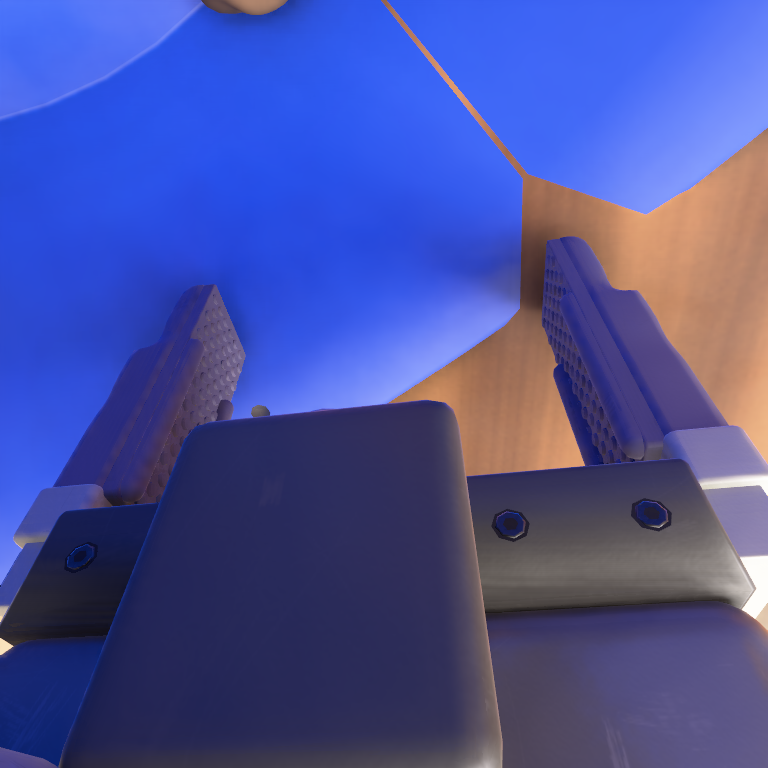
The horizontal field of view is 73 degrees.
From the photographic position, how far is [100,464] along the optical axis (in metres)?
0.101

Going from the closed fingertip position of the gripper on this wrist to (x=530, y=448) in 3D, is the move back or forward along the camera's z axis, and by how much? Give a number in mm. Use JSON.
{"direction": "forward", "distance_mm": 26}

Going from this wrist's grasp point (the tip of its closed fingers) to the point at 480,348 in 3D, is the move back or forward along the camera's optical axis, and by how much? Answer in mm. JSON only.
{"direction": "forward", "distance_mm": 19}

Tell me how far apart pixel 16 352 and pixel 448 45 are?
0.505 feet

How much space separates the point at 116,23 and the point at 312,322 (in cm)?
10.5

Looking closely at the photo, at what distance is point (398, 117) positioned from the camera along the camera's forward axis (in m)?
0.156

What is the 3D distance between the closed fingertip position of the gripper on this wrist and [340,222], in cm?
3.3

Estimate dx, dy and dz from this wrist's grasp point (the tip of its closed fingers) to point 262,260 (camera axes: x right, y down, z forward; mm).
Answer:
(-40, -16, 15)

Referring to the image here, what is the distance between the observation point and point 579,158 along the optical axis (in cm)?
14.2

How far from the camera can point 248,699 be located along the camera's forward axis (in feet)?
0.120

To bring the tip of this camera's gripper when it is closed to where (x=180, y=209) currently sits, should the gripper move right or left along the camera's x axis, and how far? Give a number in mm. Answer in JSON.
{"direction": "left", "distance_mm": 66}

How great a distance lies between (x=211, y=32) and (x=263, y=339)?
9.7 centimetres

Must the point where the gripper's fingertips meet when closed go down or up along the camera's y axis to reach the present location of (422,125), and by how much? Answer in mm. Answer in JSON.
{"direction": "up", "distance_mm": 53}

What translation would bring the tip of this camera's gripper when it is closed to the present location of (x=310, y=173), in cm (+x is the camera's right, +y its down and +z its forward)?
(-2.3, -4.3, 1.0)

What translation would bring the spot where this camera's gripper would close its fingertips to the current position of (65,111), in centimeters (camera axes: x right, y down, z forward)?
(-10.0, -6.1, 0.7)

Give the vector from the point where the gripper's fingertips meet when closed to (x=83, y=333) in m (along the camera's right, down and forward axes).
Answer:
(-0.094, 0.009, 0.005)

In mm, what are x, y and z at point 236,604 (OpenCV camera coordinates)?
(-12, 18, 42)

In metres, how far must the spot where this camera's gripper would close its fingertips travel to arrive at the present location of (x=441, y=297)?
0.023

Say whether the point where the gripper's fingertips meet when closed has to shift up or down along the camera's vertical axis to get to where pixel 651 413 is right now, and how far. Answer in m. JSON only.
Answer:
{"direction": "down", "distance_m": 0.030}

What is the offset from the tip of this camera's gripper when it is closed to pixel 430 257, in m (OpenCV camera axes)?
(0.015, -0.016, 0.009)
